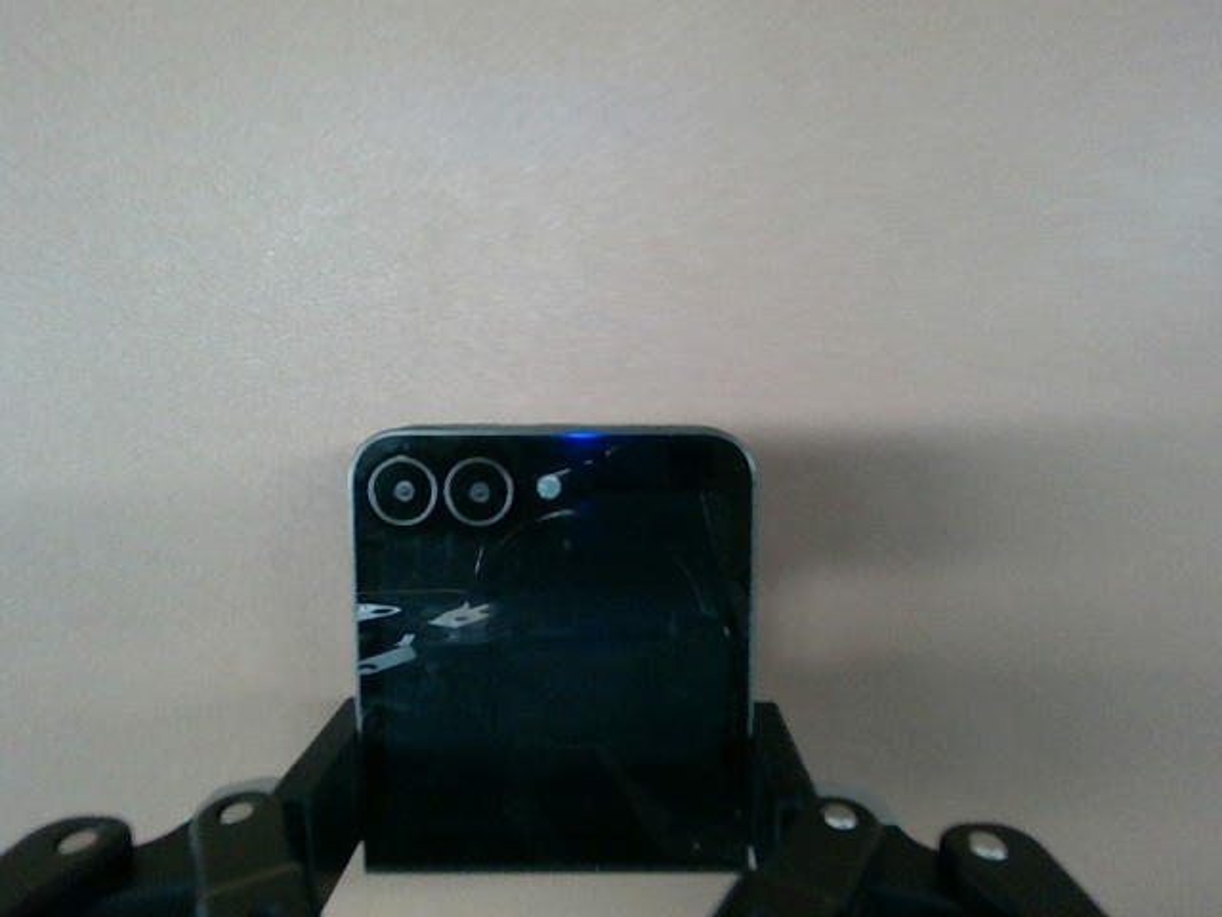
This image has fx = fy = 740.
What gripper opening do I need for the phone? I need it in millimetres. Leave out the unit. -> 72
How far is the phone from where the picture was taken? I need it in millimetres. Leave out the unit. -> 135
